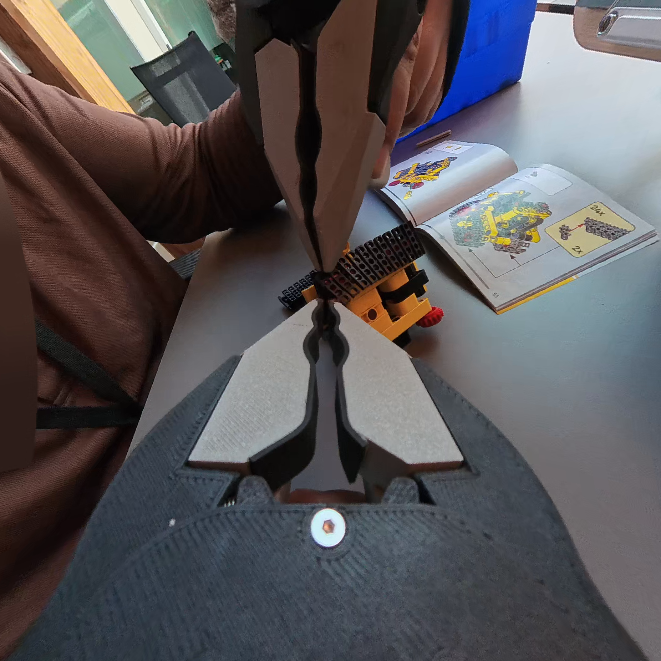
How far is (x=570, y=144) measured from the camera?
0.822ft

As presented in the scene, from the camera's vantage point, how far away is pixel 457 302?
199 millimetres

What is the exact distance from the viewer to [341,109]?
0.113 metres

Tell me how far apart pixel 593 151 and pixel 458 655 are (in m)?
0.335

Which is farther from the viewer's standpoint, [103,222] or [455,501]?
[103,222]

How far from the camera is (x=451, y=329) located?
0.620ft

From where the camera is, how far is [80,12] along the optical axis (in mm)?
3107

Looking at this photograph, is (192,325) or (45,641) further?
(192,325)

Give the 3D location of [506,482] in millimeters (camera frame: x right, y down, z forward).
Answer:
(37, 32, 61)

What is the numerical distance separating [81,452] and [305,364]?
0.237 meters

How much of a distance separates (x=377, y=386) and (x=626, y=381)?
138mm

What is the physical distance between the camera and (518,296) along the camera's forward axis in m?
0.183

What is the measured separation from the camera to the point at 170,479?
0.060 metres

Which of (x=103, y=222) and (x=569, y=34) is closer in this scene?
(x=103, y=222)

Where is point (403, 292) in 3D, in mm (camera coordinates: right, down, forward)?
(42, -22, 167)

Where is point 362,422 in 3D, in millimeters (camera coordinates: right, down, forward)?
(8, 24, 74)

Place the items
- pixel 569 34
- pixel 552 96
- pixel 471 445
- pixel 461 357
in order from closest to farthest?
1. pixel 471 445
2. pixel 461 357
3. pixel 552 96
4. pixel 569 34

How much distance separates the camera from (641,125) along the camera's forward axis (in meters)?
0.233

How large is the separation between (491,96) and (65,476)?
574mm

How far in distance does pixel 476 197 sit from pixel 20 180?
358mm

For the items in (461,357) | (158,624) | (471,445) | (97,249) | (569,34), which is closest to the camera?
(158,624)

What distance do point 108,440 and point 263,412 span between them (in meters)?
0.244

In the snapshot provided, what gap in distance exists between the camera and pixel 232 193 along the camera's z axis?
1.079 feet
